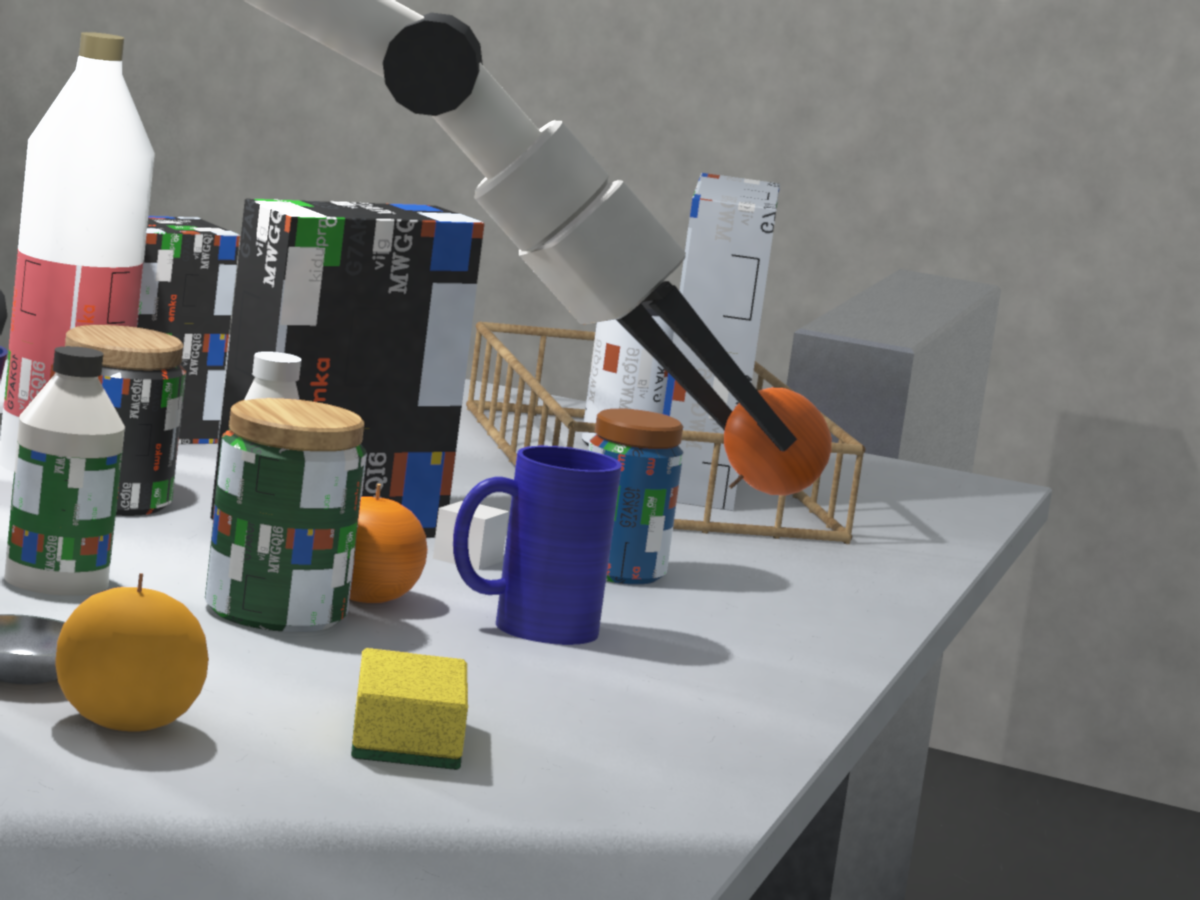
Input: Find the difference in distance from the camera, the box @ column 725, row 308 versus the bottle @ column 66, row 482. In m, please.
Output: 0.46
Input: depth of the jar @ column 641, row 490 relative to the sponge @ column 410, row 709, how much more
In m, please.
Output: 0.44
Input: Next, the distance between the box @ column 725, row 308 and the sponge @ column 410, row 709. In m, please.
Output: 0.76
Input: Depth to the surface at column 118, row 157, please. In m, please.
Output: 2.24
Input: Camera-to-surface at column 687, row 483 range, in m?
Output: 2.46
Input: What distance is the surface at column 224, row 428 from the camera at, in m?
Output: 2.21
